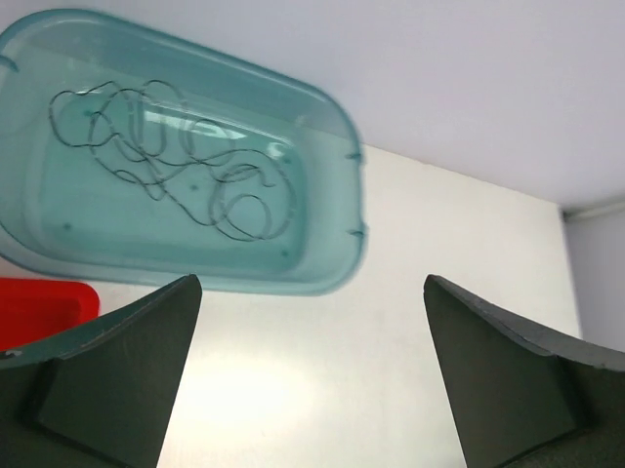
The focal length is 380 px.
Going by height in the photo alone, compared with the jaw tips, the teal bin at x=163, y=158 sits higher.
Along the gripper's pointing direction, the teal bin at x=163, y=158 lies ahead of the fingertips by 10.6 inches.
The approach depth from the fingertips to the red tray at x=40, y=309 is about 2.8 inches.
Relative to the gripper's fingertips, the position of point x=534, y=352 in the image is lower.
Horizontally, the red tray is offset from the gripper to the left.
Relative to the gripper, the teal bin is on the left.
